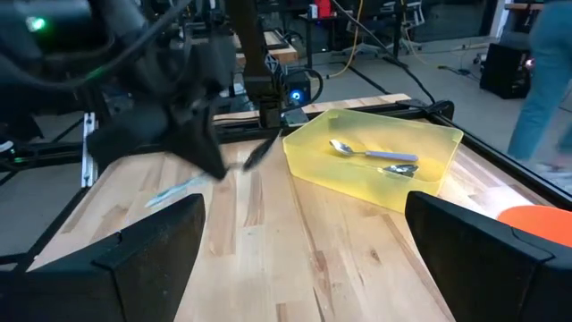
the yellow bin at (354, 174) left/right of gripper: Right
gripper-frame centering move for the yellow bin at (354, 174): 9.1cm to the right / 11.7cm down
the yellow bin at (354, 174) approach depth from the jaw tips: 30.3cm
